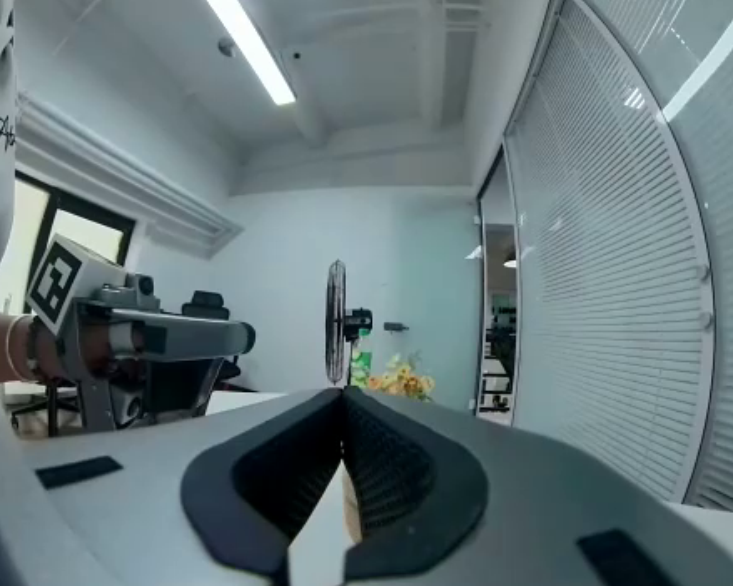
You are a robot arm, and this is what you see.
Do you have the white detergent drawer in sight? No.
How far back from the lens is the standing fan, in feet? A rough figure will do. Don't use digits. (Use "missing" if it's out of view.) Five feet.
Please verify whether the lens is less than 3.2 feet from pixel (149, 127). No.
What distance separates pixel (451, 221) from the camera, in feet? A rough figure will do. Don't use digits. Eight feet.
